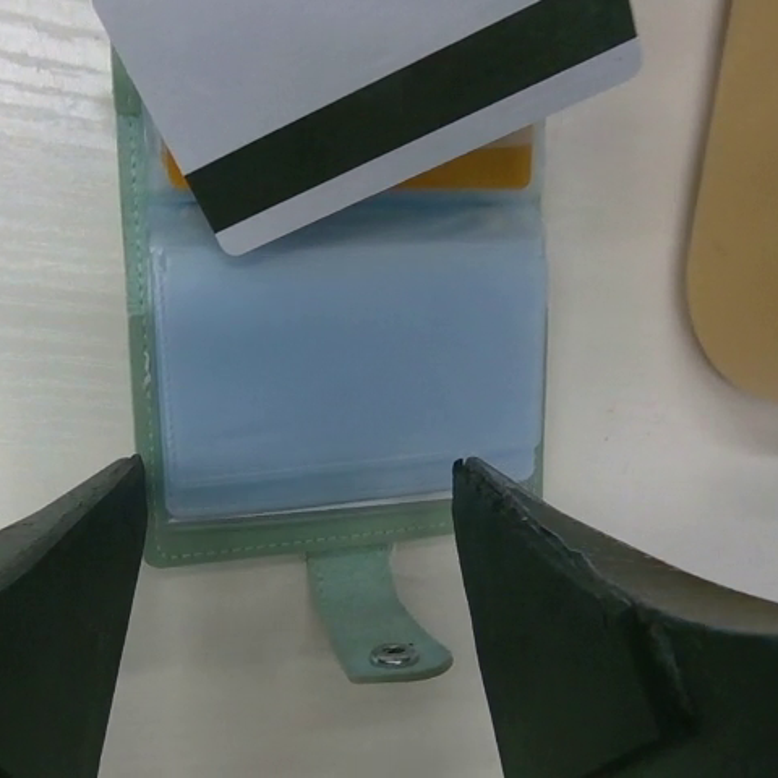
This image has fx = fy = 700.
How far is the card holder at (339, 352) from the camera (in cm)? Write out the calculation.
Real span ≈ 10.1 cm
Opposite edges: (129, 317), (545, 294)
Apparent span = sqrt((545 - 129)^2 + (317 - 294)^2) = 417 px
Distance = focal length * real span / apparent span = 700 * 10.1 / 417 = 17.0 cm
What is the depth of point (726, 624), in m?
0.064
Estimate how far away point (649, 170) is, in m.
0.187
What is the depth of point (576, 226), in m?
0.183
